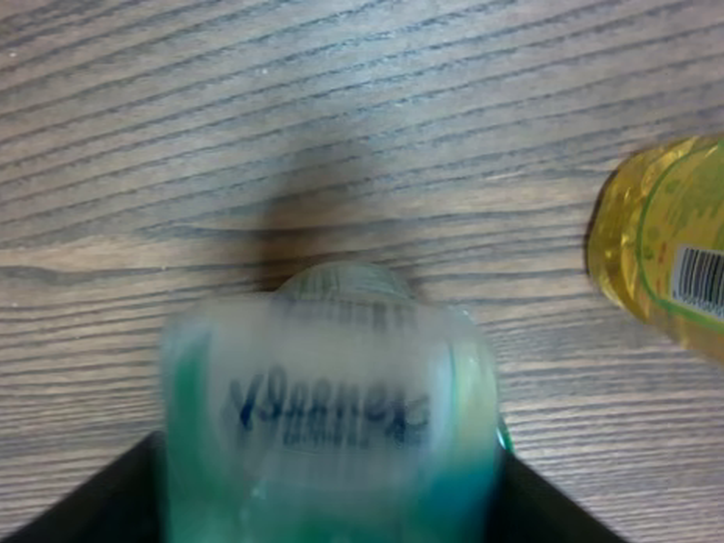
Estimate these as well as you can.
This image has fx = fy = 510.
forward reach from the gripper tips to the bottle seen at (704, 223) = 0.051 meters
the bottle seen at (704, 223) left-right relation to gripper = right
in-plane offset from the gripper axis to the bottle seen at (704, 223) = right 0.099 meters; up 0.029 meters
